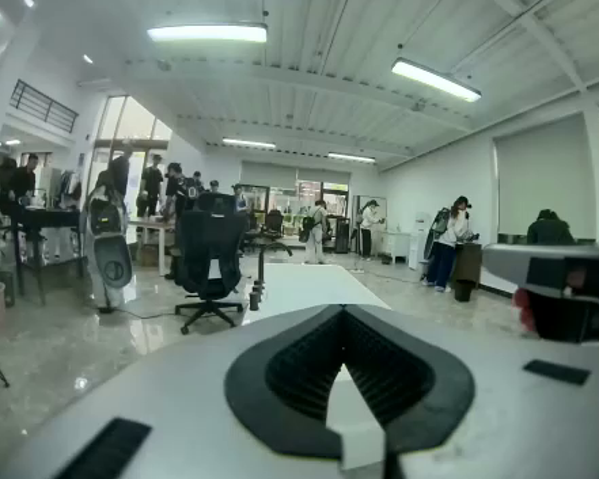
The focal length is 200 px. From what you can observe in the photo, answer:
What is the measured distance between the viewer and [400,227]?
16.472ft

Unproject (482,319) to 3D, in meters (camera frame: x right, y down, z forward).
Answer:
(2.136, 1.094, 1.871)

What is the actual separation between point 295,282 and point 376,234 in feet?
13.774

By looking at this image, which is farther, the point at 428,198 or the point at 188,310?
the point at 428,198

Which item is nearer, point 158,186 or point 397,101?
point 397,101

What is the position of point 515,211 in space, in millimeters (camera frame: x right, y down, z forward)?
(3367, -297, 2147)

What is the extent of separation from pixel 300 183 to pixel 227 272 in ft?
13.336

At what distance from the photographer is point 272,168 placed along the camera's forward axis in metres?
5.305

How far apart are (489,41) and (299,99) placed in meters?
2.755

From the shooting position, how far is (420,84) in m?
1.922

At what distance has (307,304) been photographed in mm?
1218

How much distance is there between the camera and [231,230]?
5.534ft

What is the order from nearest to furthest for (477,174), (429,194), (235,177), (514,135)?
(514,135)
(477,174)
(429,194)
(235,177)

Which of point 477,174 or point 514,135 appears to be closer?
point 514,135

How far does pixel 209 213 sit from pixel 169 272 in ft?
7.729

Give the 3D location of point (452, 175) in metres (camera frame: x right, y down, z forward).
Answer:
(3.067, -1.206, 3.259)

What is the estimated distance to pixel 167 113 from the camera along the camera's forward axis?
137.60 inches

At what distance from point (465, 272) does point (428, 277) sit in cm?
65.5

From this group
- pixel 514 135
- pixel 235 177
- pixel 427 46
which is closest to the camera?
pixel 427 46

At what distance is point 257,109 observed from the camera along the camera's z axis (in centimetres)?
337.0

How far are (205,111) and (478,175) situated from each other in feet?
17.886

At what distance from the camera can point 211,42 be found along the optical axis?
5.623 ft

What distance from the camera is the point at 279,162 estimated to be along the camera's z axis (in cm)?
531.7
